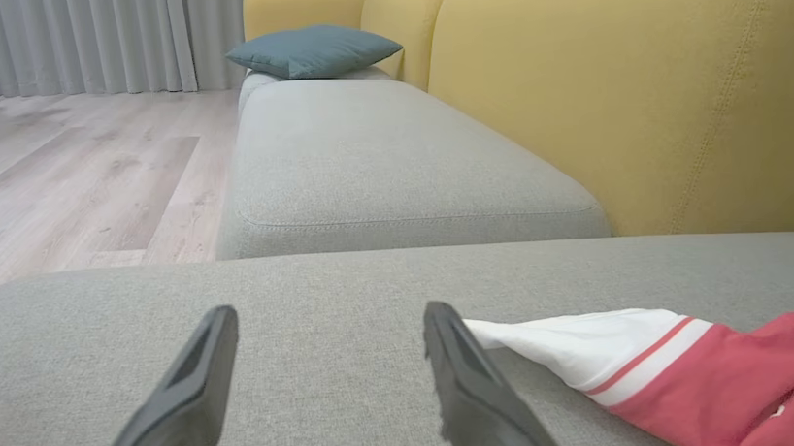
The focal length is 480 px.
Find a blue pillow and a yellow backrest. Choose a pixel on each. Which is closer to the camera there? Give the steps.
Blue pillow: pixel (316, 51), depth ≈ 159.0 cm
Yellow backrest: pixel (692, 66), depth ≈ 57.4 cm
Compare the depths: 57.4 < 159.0
Answer: yellow backrest
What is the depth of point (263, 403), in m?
0.28
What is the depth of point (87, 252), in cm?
126.4
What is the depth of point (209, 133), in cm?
237.4
